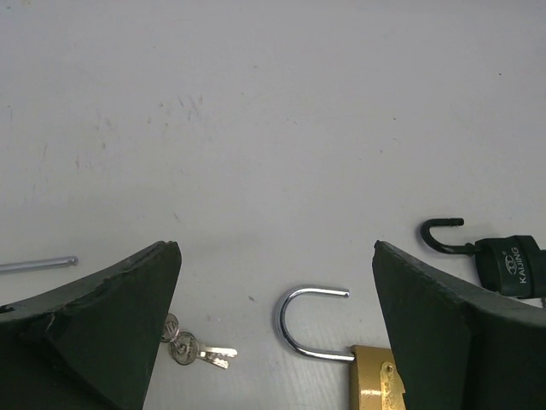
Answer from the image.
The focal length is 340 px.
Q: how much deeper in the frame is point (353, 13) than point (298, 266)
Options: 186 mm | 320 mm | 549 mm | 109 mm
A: 186 mm
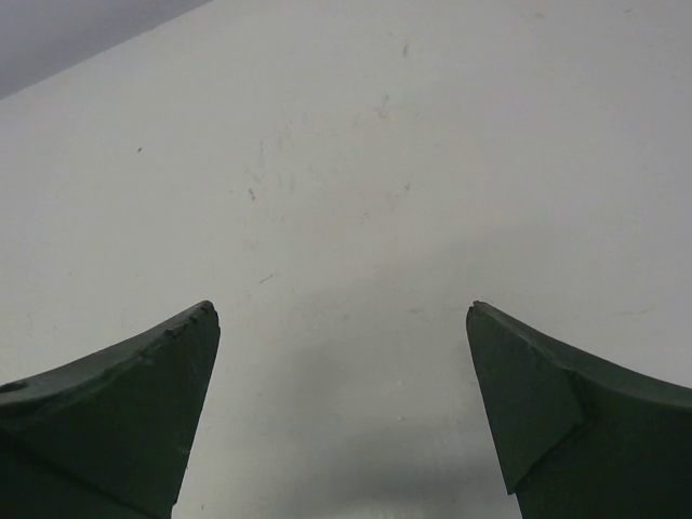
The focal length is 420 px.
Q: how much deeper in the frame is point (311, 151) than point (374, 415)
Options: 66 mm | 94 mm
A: 94 mm
